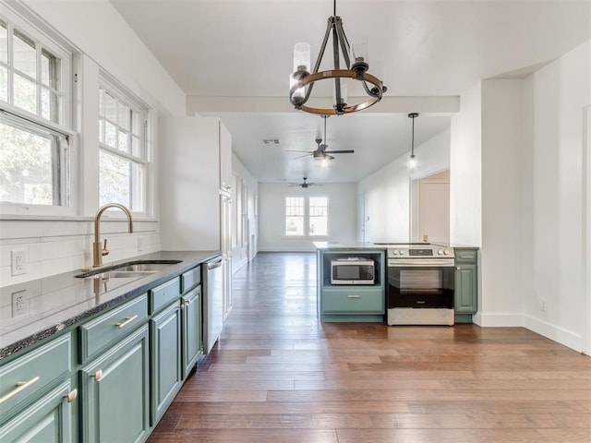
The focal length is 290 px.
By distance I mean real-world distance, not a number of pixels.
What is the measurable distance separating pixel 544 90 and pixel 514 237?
5.20ft

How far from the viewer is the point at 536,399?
2016 mm

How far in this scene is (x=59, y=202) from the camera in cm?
176

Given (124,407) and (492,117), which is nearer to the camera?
(124,407)

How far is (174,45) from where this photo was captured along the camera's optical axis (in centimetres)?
257

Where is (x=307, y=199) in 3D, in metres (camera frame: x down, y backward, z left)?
(-0.86, -11.45, -0.49)

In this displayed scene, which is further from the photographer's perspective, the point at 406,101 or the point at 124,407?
the point at 406,101

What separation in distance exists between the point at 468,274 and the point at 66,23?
13.8 feet

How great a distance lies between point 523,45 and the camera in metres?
2.63

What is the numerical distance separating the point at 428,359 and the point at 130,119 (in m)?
3.48

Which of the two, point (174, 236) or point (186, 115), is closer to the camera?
point (174, 236)

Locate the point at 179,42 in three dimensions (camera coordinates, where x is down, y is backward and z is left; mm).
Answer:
(-1559, -2529, 1011)

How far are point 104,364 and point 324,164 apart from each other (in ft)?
13.8

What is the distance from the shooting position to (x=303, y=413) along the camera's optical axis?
74.0 inches

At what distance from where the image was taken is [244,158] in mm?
6879

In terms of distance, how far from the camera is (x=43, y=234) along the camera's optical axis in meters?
1.56

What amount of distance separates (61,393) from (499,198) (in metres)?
3.99

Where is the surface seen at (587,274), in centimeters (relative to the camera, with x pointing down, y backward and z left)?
(48, -264, -266)

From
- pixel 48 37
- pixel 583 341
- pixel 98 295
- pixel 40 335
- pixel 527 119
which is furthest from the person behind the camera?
pixel 527 119

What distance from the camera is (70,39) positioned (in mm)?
1747

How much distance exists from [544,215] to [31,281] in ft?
14.0

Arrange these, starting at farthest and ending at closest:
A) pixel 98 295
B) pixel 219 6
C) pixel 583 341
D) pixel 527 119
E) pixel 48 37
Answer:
pixel 527 119, pixel 583 341, pixel 219 6, pixel 48 37, pixel 98 295

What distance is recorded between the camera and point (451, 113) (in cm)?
374
